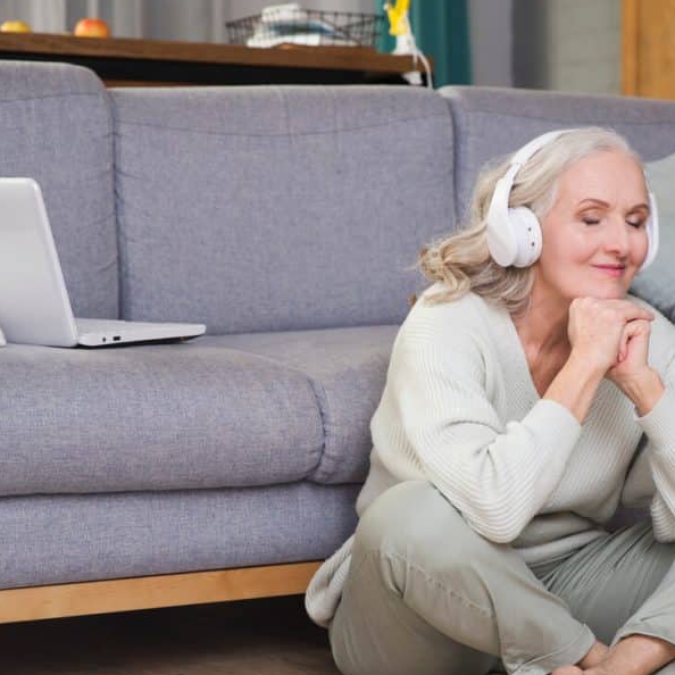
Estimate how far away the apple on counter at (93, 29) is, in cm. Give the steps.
Edge pixels: (73, 29), (109, 30)
Actual span ≈ 9.4 cm
Apparent span = √((109 - 73)² + (30 - 29)²) = 36 px
Focal length ≈ 1550 px
Depth = focal length × actual span / apparent span = 1550 × 9.4 / 36 = 404.7 cm
